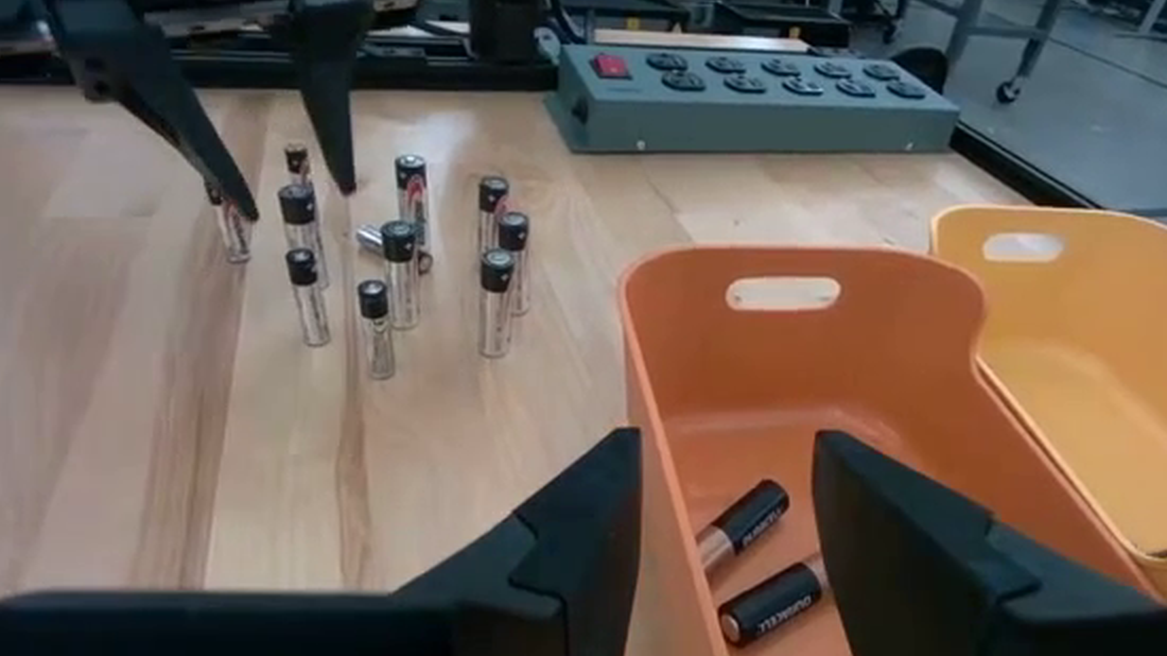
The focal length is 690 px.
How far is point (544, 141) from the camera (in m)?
0.487
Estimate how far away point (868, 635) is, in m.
0.083
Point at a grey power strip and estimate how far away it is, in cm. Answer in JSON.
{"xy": [646, 100], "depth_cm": 47.1}
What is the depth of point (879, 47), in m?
3.828
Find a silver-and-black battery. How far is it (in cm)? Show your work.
Location: (302, 264)
Opposite edges: (298, 248), (317, 344)
Span in the image = sqrt((317 - 298)**2 + (344 - 248)**2) = 98 px
Actual span ~ 4.2 cm
Depth = focal length * actual span / span in the image = 690 * 4.2 / 98 = 29.6 cm
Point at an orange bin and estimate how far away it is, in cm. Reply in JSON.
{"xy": [792, 359], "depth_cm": 28.0}
